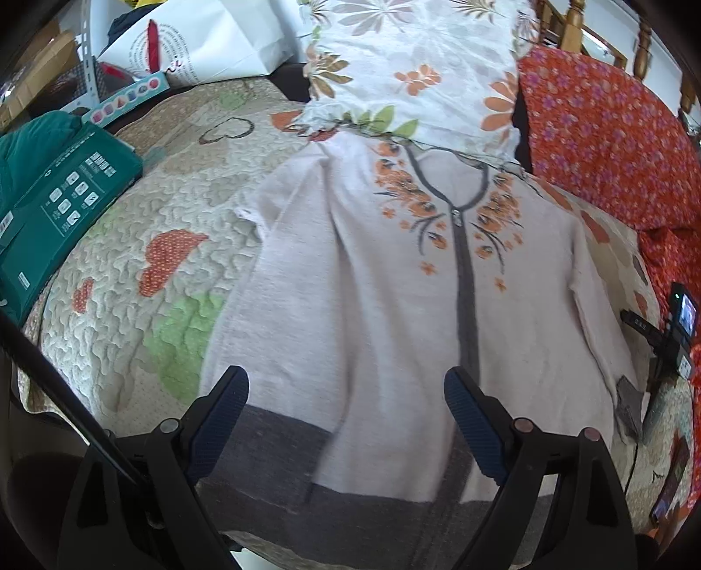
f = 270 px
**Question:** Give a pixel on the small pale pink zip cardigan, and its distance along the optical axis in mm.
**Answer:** (386, 307), 237 millimetres

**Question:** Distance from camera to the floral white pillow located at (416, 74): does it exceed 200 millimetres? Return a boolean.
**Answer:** True

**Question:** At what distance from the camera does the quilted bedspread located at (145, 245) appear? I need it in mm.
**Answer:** 247

